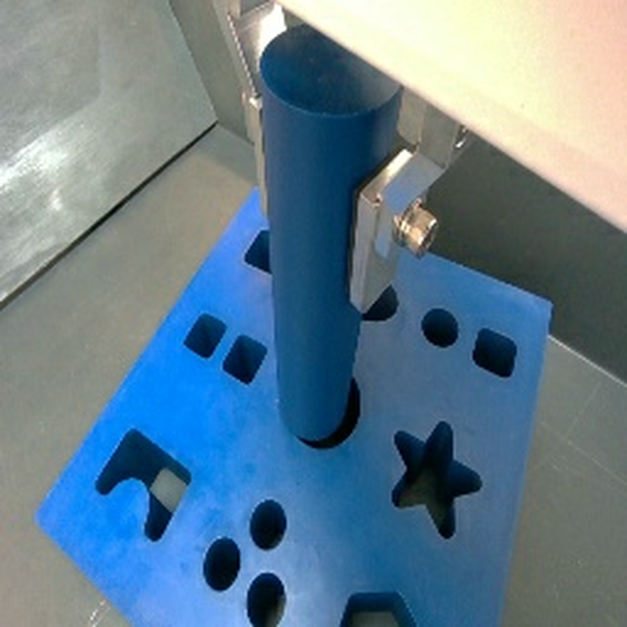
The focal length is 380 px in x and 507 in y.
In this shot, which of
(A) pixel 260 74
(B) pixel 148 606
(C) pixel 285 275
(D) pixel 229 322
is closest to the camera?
(A) pixel 260 74

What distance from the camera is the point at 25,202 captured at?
14.31 inches

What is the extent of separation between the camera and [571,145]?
5.8 centimetres

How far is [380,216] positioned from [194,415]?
6.31 inches

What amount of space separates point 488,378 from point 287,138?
0.17m

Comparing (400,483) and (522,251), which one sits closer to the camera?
(400,483)

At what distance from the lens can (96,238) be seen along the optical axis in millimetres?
385

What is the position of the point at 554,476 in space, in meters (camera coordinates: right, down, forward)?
(0.155, 0.077, 0.237)

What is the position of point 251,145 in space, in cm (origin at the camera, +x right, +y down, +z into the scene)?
(-6.2, -14.1, 42.9)

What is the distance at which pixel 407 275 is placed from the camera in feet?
0.85

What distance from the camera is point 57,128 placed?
14.96 inches

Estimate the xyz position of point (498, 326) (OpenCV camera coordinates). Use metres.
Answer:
(0.118, 0.006, 0.234)

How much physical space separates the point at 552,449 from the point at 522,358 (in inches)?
2.38

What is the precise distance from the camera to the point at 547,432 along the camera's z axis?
0.25 metres

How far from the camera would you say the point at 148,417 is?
0.751 ft

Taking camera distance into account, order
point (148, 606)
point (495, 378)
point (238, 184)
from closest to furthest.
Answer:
point (148, 606) < point (495, 378) < point (238, 184)

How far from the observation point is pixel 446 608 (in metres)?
0.17

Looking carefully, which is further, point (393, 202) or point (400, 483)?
point (400, 483)

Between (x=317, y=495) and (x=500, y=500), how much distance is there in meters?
0.09

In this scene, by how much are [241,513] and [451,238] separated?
227 millimetres

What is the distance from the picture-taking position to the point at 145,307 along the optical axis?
336 millimetres

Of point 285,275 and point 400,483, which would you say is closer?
point 285,275

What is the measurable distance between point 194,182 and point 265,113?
1.075 ft
